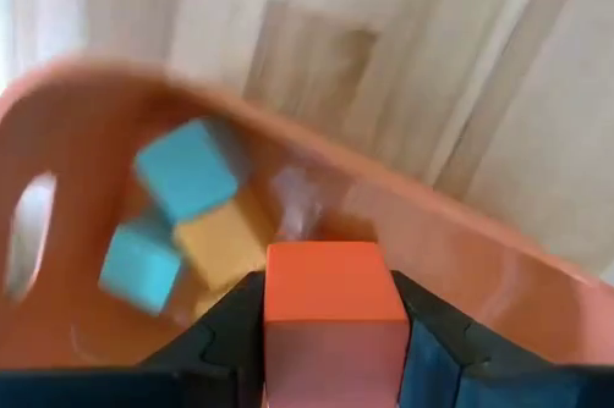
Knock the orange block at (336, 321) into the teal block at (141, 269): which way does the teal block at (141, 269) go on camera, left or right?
Left

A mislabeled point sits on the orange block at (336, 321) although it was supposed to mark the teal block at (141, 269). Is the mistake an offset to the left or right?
Right

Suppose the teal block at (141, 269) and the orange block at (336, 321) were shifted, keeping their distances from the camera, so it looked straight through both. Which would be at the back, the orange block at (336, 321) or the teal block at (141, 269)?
The teal block

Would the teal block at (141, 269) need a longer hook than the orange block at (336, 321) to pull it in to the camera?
Yes

